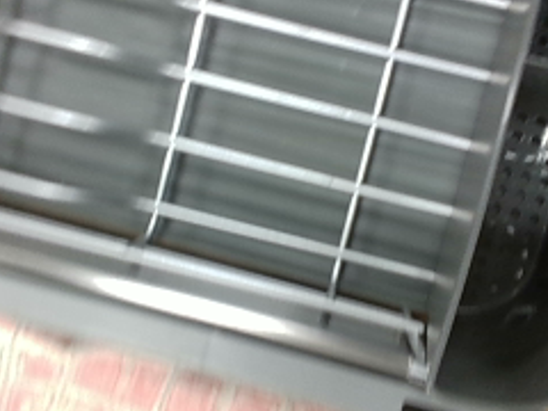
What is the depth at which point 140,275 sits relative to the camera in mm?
259

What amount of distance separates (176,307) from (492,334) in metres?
0.122

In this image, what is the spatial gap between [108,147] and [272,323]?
13.7 cm

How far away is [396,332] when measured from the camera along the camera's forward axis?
27.1cm

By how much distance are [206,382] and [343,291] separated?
0.083 m

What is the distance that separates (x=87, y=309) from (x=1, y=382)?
0.057 meters

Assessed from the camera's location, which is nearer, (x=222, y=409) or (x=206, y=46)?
(x=222, y=409)

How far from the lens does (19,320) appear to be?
26.4 centimetres

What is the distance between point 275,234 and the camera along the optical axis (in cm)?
31.2

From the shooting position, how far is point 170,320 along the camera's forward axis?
0.246 metres

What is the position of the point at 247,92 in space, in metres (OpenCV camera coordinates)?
(-0.012, -0.050, 0.306)

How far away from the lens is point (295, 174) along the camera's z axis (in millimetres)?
306

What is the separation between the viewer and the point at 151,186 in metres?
0.331

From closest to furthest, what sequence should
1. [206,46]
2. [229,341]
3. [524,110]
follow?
[229,341] → [524,110] → [206,46]

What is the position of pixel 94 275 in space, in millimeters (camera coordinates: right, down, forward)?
(-62, 24, 246)

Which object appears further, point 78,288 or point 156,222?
point 156,222

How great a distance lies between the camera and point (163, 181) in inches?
12.38

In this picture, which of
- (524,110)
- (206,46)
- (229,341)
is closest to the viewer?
(229,341)

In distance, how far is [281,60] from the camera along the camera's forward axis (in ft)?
1.043

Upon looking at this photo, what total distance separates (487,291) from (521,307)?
0.058 feet

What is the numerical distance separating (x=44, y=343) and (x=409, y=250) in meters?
0.158

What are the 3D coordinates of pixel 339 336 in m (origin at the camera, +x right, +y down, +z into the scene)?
(0.023, 0.045, 0.243)
